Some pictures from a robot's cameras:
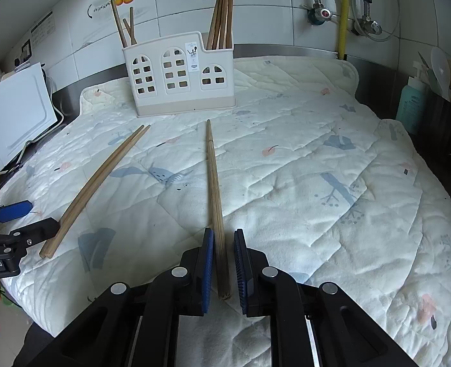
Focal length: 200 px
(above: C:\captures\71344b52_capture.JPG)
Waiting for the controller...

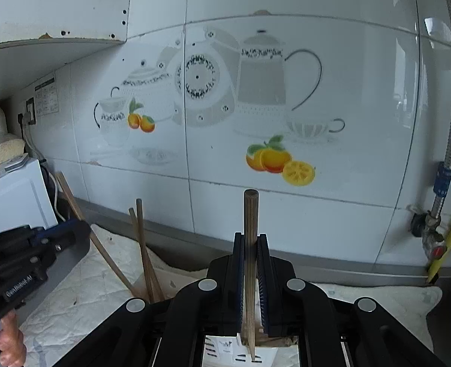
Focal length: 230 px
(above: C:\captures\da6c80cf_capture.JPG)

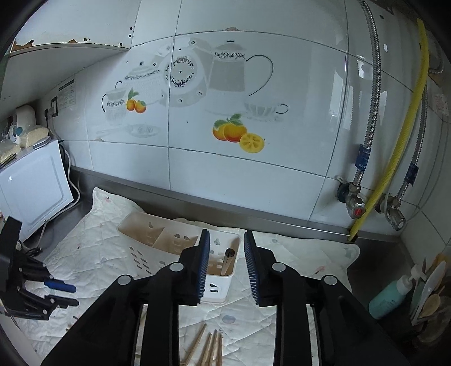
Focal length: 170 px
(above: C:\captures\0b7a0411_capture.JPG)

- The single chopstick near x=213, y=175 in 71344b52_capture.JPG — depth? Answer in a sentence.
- Along the camera's viewing axis, the single chopstick near x=213, y=175 in 71344b52_capture.JPG is 7.1 inches out.
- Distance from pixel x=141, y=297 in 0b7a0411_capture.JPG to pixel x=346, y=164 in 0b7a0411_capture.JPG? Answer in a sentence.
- Measured point to point, pixel x=346, y=164 in 0b7a0411_capture.JPG and pixel x=141, y=297 in 0b7a0411_capture.JPG are 14.2 inches apart.
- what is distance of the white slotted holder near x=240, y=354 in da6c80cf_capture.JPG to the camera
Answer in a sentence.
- Relative to the camera, the white slotted holder near x=240, y=354 in da6c80cf_capture.JPG sits at a depth of 9.3 inches.
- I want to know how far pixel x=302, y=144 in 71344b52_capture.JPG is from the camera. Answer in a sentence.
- The depth of pixel x=302, y=144 in 71344b52_capture.JPG is 8.6 inches.
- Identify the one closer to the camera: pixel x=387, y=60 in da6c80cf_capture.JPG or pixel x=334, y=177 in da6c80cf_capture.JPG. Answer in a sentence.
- Pixel x=387, y=60 in da6c80cf_capture.JPG and pixel x=334, y=177 in da6c80cf_capture.JPG differ in depth, and the closer of them is pixel x=387, y=60 in da6c80cf_capture.JPG.
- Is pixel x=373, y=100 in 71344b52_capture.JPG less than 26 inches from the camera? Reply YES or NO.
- YES
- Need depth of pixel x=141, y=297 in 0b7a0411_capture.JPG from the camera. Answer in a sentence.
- The distance from the camera to pixel x=141, y=297 in 0b7a0411_capture.JPG comes out to 2.4 inches.
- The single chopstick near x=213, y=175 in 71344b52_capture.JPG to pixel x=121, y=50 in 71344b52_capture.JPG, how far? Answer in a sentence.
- distance from the single chopstick near x=213, y=175 in 71344b52_capture.JPG to pixel x=121, y=50 in 71344b52_capture.JPG is roughly 20.5 inches
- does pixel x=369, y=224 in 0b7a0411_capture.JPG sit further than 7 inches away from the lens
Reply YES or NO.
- YES
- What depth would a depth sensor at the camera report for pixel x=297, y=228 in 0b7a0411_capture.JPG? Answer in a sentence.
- In camera coordinates, pixel x=297, y=228 in 0b7a0411_capture.JPG has a depth of 13.7 inches.
